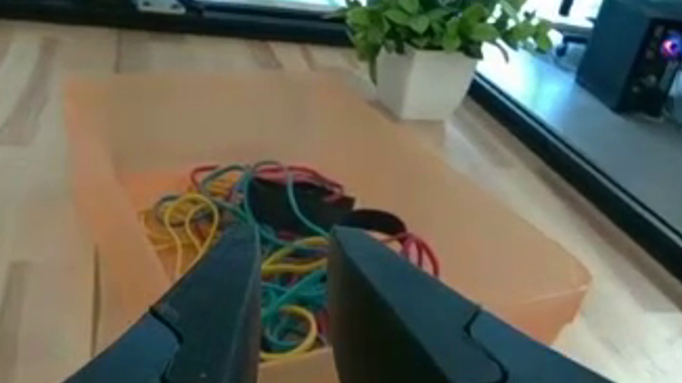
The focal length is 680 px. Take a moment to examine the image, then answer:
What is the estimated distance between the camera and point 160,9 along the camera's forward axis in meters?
0.710

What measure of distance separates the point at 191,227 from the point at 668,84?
3.546m

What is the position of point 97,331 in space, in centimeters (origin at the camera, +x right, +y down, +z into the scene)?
(-11.4, 6.6, 31.1)

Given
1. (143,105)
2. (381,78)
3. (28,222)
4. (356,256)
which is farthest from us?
(381,78)

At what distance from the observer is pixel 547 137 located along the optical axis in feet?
1.983

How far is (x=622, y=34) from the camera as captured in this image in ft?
11.281

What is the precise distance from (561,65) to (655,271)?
3749 millimetres

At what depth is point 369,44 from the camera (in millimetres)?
575

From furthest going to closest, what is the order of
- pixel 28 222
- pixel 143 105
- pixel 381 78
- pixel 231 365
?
pixel 381 78
pixel 143 105
pixel 28 222
pixel 231 365

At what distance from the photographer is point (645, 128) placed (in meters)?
3.427

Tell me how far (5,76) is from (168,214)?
0.250m

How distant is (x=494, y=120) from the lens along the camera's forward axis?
2.167 ft

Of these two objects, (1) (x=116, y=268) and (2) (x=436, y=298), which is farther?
(1) (x=116, y=268)

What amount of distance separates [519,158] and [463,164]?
0.198 feet

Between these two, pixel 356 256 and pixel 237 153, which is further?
pixel 237 153

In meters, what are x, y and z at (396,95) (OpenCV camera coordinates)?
(0.046, -0.084, 0.603)

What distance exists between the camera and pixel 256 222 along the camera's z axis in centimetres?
37.8

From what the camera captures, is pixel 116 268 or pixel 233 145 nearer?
pixel 116 268

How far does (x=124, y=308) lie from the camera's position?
12.82 inches

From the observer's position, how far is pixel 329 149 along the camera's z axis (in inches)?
19.44

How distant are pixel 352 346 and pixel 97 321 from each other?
25.5 cm

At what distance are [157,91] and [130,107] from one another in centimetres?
2.0

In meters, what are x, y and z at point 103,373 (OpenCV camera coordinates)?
(-0.021, 0.016, 0.060)
